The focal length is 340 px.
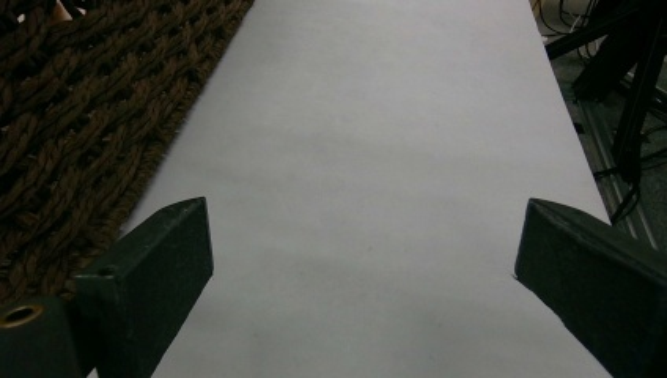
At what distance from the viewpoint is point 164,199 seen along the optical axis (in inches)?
6.33

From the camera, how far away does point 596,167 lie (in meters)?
1.101

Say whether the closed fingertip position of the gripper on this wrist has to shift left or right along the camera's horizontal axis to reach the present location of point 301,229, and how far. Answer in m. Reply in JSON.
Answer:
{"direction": "left", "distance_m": 0.023}

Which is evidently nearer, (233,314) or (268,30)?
(233,314)

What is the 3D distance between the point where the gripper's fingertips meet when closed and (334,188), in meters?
0.058

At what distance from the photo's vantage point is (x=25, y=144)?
10.3cm

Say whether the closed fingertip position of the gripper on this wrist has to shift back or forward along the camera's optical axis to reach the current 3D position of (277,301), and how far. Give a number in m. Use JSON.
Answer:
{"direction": "forward", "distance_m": 0.023}

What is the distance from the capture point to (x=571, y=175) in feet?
0.596

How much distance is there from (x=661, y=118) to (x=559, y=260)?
1649 mm

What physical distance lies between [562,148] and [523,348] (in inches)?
4.71

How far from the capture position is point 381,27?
254 millimetres

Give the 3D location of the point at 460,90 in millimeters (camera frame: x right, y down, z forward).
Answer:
(81, -63, 218)

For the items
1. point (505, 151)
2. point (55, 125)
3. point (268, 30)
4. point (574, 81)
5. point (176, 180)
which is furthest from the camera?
point (574, 81)

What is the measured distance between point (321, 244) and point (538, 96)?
0.175 m

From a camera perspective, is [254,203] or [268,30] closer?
[254,203]

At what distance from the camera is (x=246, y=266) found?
14.3 centimetres

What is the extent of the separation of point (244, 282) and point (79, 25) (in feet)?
0.360

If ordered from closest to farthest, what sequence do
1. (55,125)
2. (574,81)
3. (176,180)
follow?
(55,125)
(176,180)
(574,81)

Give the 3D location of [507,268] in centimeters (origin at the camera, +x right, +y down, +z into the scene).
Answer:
(7.6, 3.5, 14.9)

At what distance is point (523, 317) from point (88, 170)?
17.9cm

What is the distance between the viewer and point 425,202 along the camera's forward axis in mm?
167

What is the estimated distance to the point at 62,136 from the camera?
4.52 inches

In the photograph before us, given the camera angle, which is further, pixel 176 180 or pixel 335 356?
pixel 176 180

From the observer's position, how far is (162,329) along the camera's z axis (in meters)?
0.068

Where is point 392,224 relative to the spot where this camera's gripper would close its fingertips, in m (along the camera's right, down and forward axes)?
(0.019, 0.010, 0.047)

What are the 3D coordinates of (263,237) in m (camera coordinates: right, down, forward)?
(-0.031, 0.021, 0.152)
